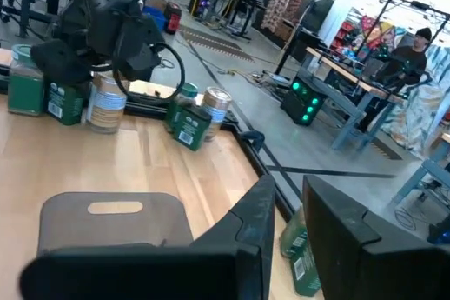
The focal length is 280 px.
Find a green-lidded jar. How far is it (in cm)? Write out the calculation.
Pixel: (25, 90)
Edge pixels: (25, 114), (27, 45)
Apparent span = sqrt((27 - 25)^2 + (114 - 45)^2) = 69 px
Actual span ≈ 11.0 cm
Depth = focal length * actual span / apparent span = 280 * 11.0 / 69 = 44.6 cm
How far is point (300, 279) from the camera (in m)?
0.41
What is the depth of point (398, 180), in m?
3.57
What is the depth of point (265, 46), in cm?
545.6
